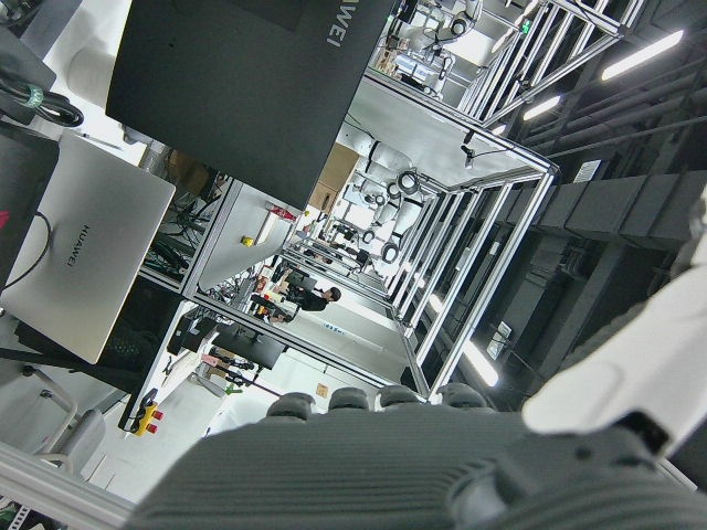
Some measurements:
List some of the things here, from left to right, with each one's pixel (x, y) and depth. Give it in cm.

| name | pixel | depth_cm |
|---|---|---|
| black laptop | [29, 158] | 69.9 |
| coiled black cable | [53, 107] | 66.1 |
| aluminum frame | [53, 493] | 48.6 |
| silver laptop | [104, 212] | 81.2 |
| black monitor | [260, 93] | 67.3 |

